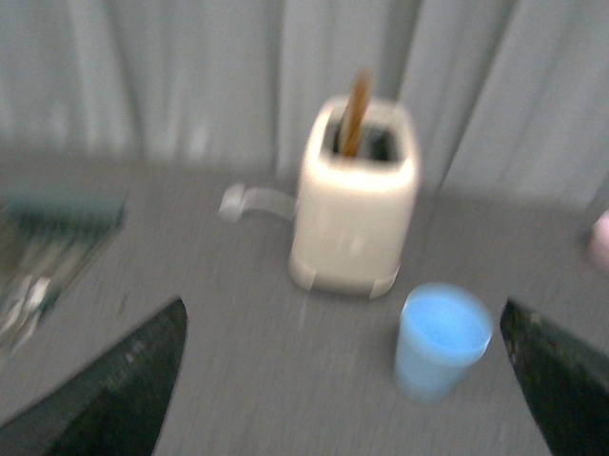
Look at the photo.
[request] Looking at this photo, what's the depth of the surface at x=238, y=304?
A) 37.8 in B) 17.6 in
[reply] B) 17.6 in
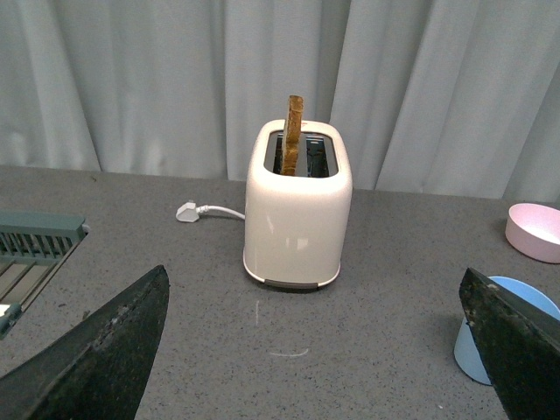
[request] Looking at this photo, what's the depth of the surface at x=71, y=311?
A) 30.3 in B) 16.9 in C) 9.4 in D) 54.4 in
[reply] B) 16.9 in
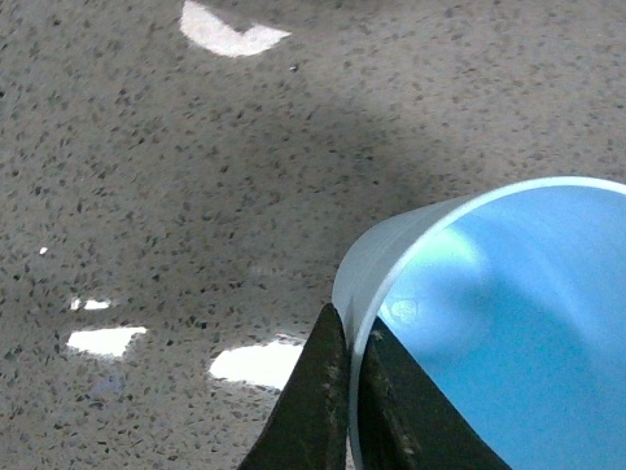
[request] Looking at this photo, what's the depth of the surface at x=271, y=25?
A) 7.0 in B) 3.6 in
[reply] A) 7.0 in
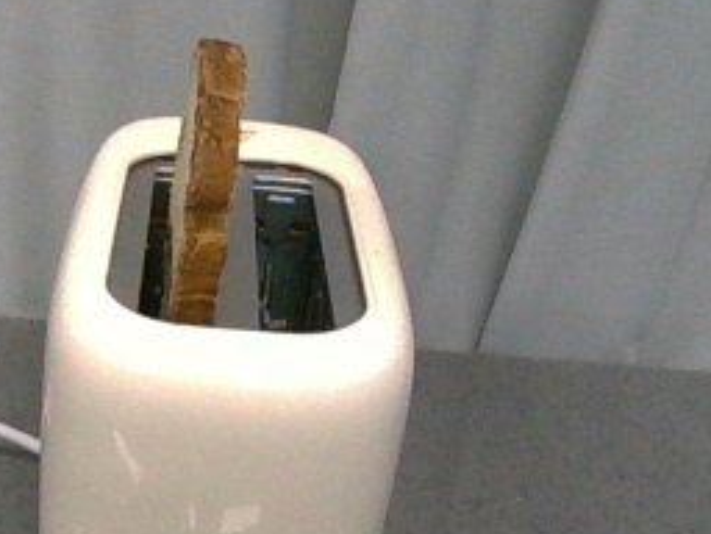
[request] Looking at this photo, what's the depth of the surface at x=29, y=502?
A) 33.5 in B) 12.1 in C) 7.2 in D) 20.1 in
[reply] D) 20.1 in
